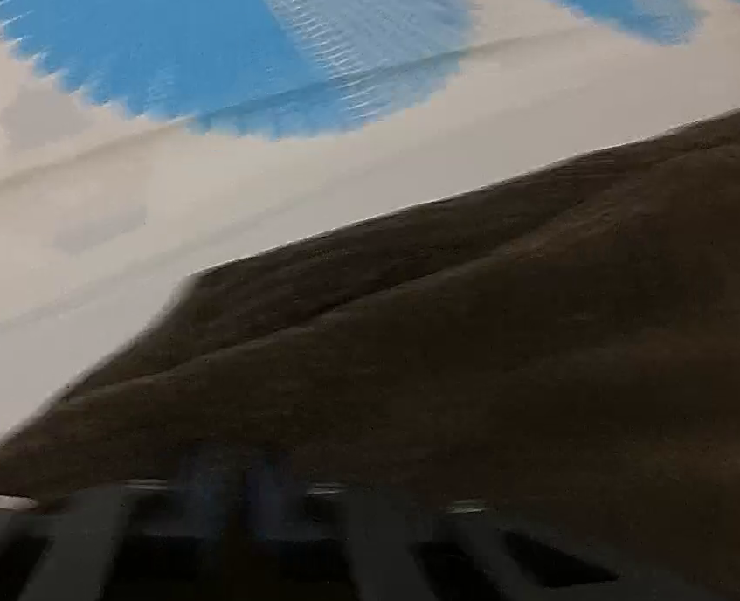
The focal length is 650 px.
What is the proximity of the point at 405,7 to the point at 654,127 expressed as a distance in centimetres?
15.6

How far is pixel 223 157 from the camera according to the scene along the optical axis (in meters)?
0.228

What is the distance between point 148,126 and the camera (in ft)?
0.733

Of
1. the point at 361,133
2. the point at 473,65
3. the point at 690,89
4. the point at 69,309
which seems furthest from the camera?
the point at 690,89

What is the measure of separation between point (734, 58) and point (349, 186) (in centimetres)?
40.6

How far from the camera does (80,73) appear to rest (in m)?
0.225

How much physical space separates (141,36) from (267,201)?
0.097 m

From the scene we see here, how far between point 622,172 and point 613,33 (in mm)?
170

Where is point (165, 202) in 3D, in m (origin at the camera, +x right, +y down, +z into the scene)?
(-0.069, -0.034, 0.212)

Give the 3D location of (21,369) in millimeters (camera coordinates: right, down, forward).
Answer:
(-102, 21, 170)

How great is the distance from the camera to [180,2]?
26.0 cm

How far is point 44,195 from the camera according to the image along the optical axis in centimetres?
19.7

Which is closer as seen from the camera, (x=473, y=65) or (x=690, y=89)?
(x=473, y=65)

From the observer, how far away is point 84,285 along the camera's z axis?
0.617ft

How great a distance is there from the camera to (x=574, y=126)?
30.8cm

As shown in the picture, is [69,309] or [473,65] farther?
[473,65]

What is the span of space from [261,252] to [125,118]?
7.5 cm

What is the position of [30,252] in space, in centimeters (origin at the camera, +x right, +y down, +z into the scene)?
(-10.8, -1.6, 18.6)

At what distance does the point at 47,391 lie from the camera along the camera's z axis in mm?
170

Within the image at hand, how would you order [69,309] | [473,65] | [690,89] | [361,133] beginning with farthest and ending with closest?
[690,89]
[473,65]
[361,133]
[69,309]

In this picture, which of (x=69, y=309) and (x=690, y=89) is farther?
(x=690, y=89)

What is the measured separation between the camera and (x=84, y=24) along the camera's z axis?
0.777ft

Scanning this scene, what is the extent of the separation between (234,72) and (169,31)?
36mm
